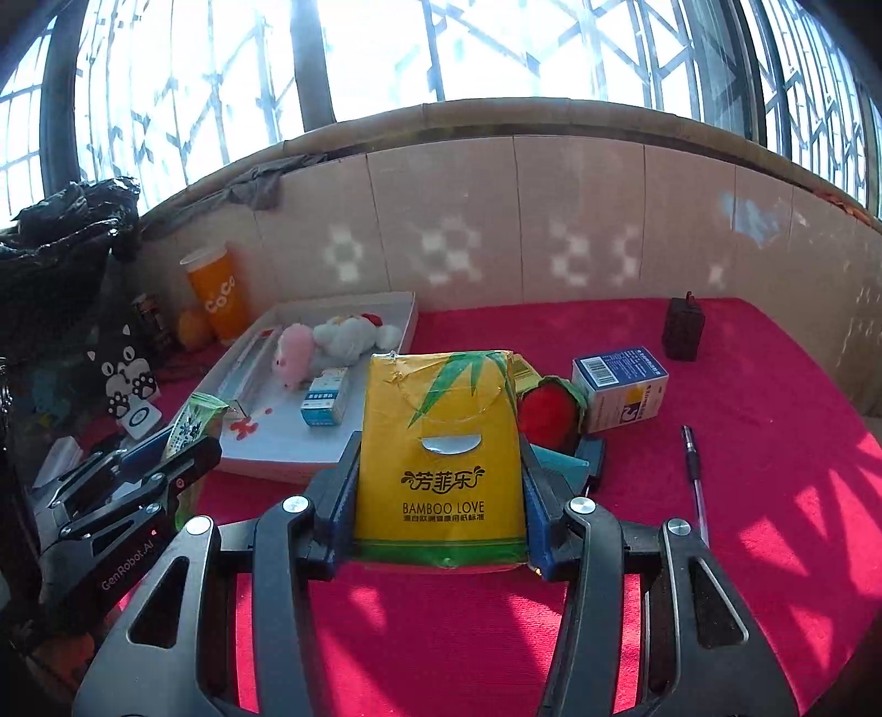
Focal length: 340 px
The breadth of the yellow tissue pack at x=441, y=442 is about 4.7 centimetres.
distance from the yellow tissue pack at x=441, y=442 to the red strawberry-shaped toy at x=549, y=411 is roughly 18.5 centimetres
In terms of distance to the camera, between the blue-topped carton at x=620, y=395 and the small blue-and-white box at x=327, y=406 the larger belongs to the small blue-and-white box.
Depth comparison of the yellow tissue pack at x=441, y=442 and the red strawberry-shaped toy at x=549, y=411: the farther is the red strawberry-shaped toy.
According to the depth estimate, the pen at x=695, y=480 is 20.5 centimetres from the camera.
